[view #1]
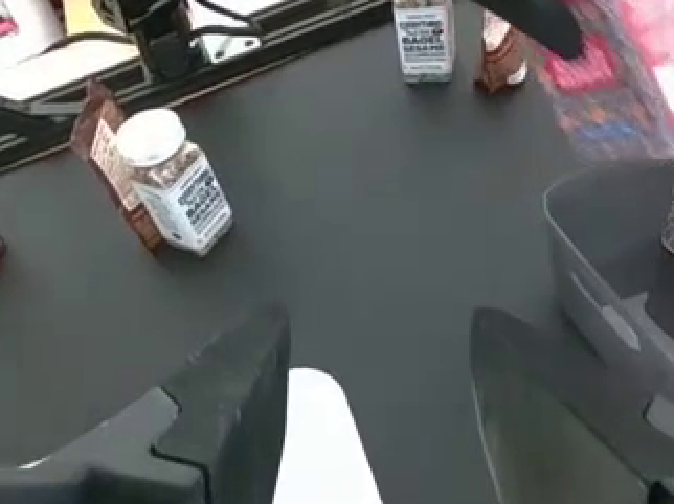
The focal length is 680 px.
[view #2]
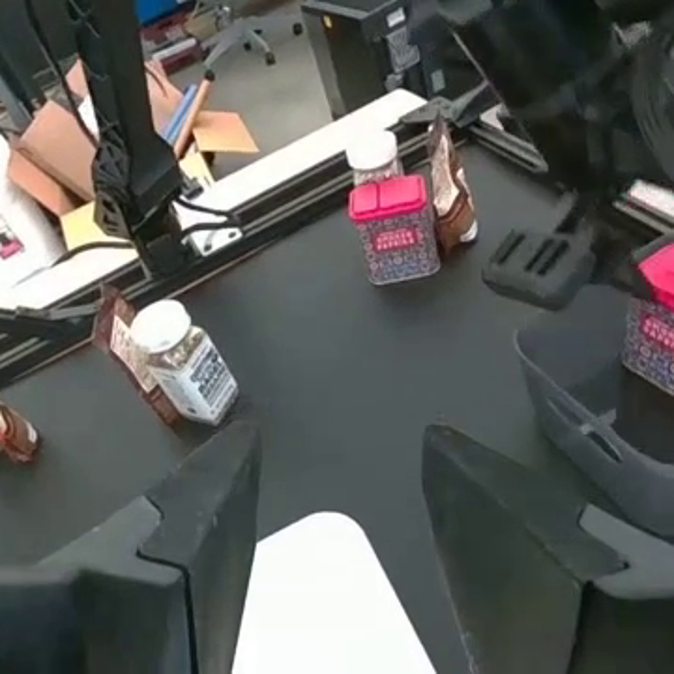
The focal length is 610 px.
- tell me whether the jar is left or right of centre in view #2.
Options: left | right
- left
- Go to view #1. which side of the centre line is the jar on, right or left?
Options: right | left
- left
